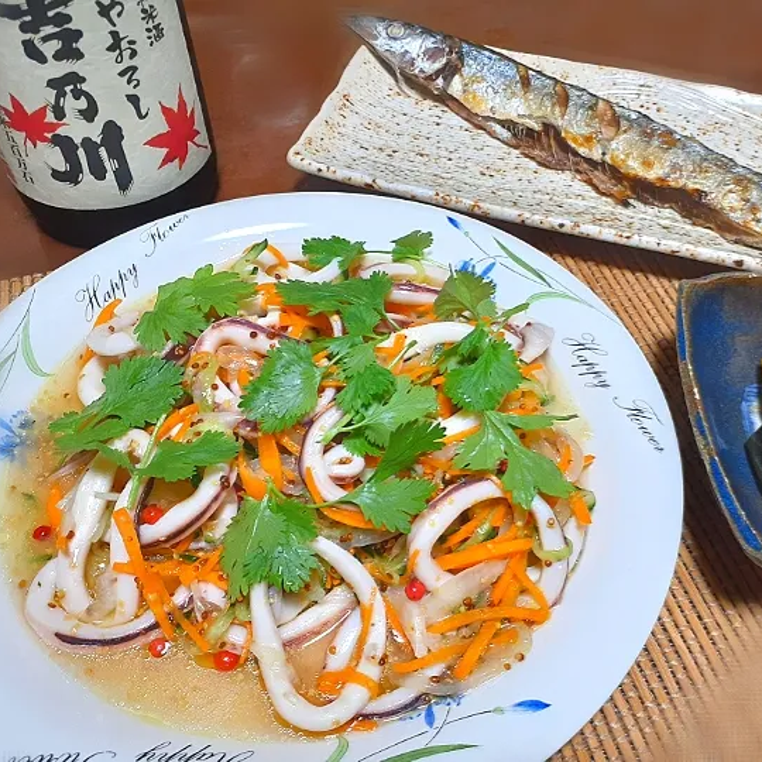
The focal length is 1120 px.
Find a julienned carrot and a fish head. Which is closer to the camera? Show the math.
Julienned carrot: at (143, 572), depth ≈ 29.3 cm
Fish head: at (407, 47), depth ≈ 51.0 cm
Depths: 29.3 < 51.0
Closer to the camera: julienned carrot
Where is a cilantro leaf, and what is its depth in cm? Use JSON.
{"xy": [122, 404], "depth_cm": 31.1}
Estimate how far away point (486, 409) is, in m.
0.308
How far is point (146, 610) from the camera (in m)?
0.297
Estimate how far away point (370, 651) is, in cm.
28.8
